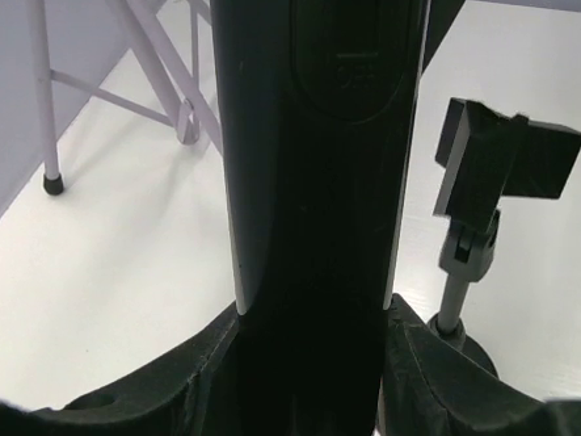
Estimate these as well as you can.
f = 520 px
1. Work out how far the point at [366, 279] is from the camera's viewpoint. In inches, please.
3.8
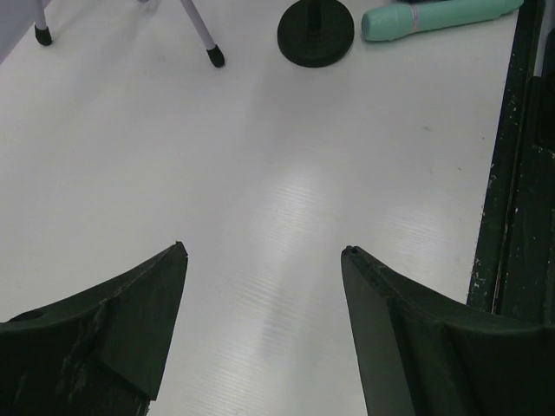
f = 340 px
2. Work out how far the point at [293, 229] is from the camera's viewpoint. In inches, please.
15.8
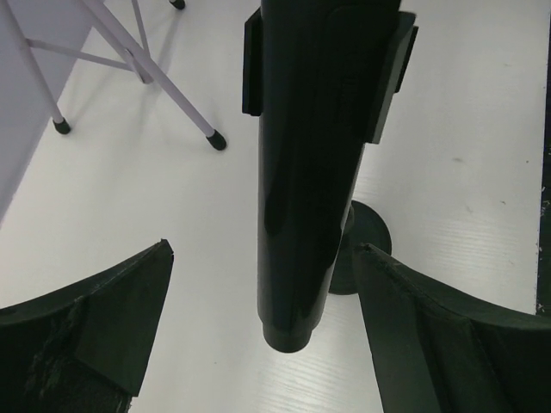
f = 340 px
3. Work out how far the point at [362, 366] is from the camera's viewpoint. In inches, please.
13.8
